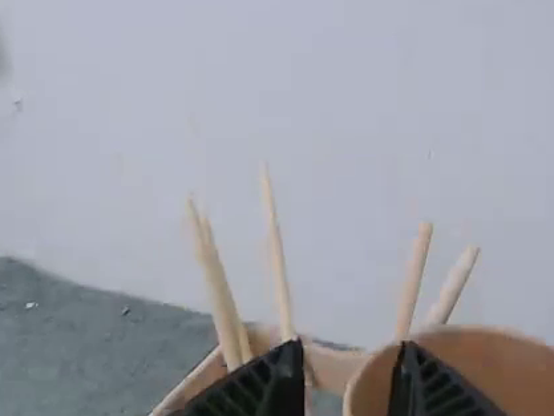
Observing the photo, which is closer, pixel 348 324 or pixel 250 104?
pixel 250 104

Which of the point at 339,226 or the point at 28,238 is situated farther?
the point at 28,238

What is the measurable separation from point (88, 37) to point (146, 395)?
259mm

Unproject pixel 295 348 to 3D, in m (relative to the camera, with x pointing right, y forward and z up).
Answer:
(0.004, 0.118, -0.028)

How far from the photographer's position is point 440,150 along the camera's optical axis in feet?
1.208

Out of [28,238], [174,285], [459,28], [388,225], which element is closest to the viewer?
[459,28]

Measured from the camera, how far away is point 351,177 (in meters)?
0.409

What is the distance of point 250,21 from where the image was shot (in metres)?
0.389

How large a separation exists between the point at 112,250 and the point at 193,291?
0.284 ft

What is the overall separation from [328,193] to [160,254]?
0.186 meters

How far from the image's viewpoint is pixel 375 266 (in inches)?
17.32

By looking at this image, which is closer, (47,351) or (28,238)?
(47,351)

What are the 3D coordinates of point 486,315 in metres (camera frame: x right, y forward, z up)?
(0.151, 0.416, -0.077)

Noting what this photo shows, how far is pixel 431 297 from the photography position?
0.431m

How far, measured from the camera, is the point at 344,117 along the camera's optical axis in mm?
389

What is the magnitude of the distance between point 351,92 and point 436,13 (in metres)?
0.072

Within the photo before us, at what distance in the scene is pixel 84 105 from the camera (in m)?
0.489

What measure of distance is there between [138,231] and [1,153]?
0.142 metres

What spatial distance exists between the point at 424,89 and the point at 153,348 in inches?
11.39

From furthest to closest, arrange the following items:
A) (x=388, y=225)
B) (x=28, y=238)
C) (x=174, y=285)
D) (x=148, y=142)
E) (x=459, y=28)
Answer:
(x=28, y=238) > (x=174, y=285) > (x=148, y=142) > (x=388, y=225) > (x=459, y=28)

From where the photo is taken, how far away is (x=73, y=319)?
533mm

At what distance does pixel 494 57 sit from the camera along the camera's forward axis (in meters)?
0.325

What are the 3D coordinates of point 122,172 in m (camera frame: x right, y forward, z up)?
(-0.124, 0.507, 0.029)
